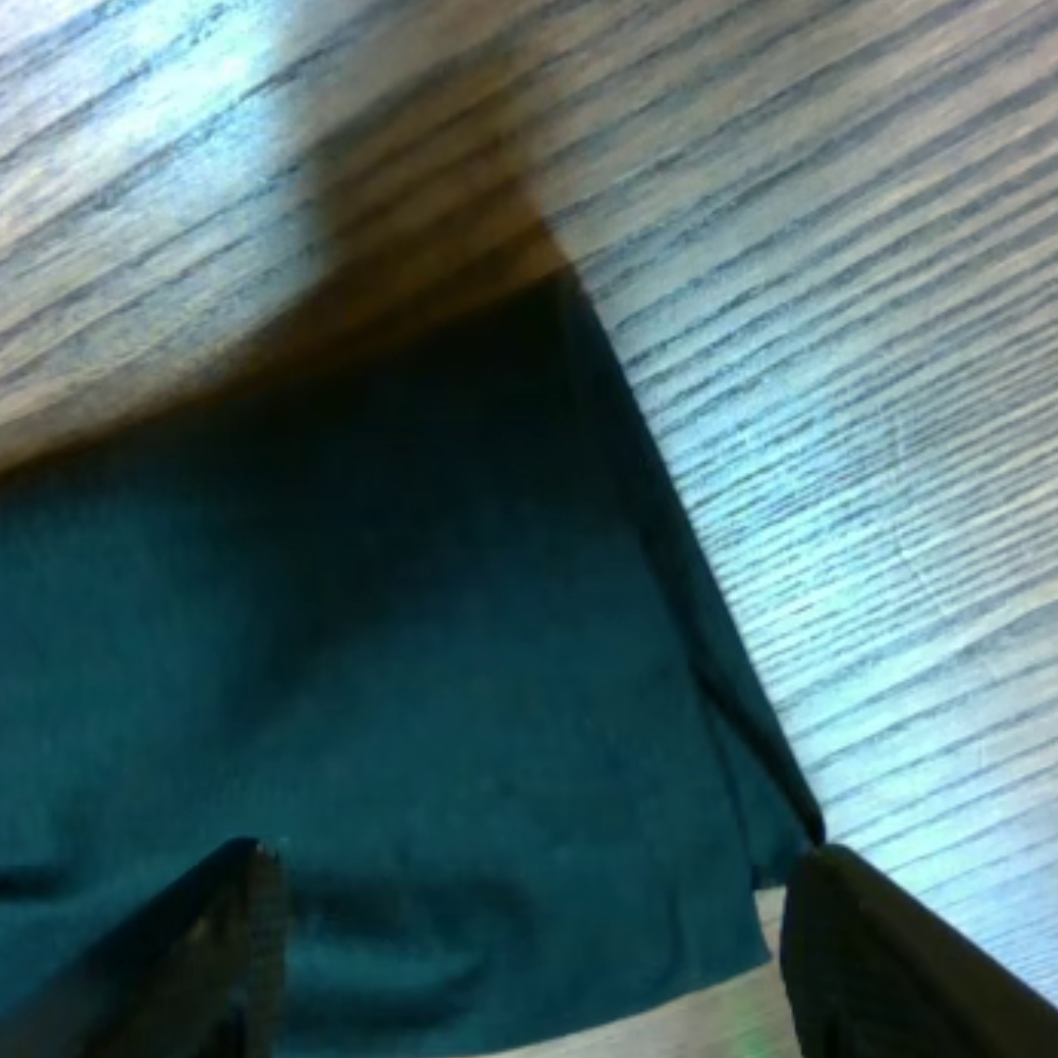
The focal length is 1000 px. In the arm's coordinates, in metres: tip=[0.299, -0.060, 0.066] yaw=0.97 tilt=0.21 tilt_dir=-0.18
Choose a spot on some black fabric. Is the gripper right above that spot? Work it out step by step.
Black fabric: pixel (328, 625)
Going straight down, the gripper lands at: (496, 497)
Gap right in the image ≈ -0.027 m
Gap up in the image ≈ -0.022 m
Image right, in the arm's axes = (cos(yaw), sin(yaw)) = (cos(0.97), sin(0.97)) = (0.565, 0.825)
Image up, in the arm's axes = (-sin(yaw), cos(yaw)) = (-0.825, 0.565)
Move = gap right × image right + gap up × image up = -0.027 × (0.565, 0.825) + (-0.022) × (-0.825, 0.565) = (0.003, -0.035) m
Goal = tip + move = (0.299, -0.060) + (0.003, -0.035) = (0.302, -0.095) m
Length of the move = √(0.003² + (-0.035)²) = 0.035 m
Lined up (within 0.02 m)? 0.035 ≥ 0.02, so no
